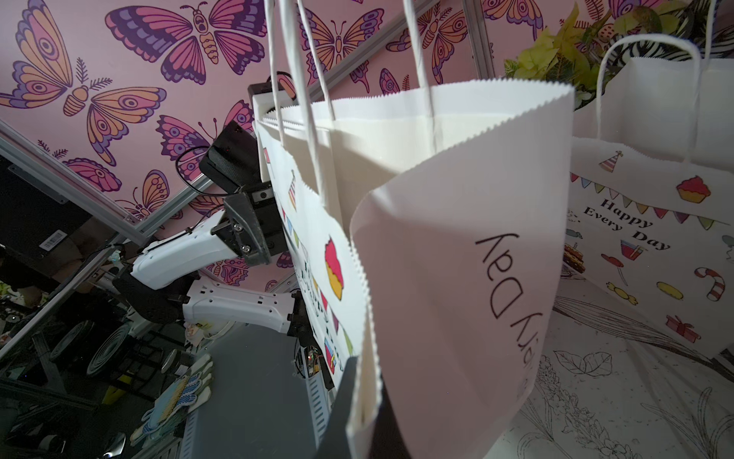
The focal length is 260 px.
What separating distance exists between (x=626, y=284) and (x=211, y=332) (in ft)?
3.482

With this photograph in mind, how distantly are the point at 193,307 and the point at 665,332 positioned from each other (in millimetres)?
719

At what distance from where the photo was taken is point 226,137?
0.287 meters

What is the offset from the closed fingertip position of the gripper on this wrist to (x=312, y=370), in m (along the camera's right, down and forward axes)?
(-0.112, 0.262, 0.500)

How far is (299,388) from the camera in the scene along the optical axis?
586 mm

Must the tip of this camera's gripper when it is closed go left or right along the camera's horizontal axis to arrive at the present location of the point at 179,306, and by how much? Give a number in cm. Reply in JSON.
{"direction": "left", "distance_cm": 31.6}

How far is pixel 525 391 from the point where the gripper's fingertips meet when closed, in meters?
0.112

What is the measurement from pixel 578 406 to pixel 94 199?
98.4 cm

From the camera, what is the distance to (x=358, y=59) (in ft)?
2.100

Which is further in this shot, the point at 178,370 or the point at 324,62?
the point at 178,370

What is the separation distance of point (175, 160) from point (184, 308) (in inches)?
14.19

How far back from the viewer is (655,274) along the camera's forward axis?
0.312m

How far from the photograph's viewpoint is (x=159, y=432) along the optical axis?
668 millimetres

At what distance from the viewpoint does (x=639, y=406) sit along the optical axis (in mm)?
325

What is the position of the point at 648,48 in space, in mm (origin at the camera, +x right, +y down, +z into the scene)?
(367, -209, 327)

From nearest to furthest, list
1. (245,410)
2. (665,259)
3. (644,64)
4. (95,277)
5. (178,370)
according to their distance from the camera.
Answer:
(665,259) < (644,64) < (245,410) < (95,277) < (178,370)

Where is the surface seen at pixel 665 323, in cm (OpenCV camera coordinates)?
(41.1, 12.4, 34.7)

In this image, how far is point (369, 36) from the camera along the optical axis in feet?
2.103

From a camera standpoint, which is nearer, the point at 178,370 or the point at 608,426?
the point at 608,426

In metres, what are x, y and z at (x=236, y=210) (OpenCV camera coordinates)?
(-0.126, -0.014, 0.260)

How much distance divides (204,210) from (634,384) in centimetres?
88.5

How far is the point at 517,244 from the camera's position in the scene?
10.4 cm

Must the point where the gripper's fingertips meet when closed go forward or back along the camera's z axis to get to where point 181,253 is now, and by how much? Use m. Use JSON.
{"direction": "forward", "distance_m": 0.289}

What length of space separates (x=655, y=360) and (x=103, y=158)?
1.041m

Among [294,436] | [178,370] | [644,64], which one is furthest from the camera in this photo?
[178,370]

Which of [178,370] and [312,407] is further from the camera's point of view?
[178,370]

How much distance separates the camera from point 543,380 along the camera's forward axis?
1.264 feet
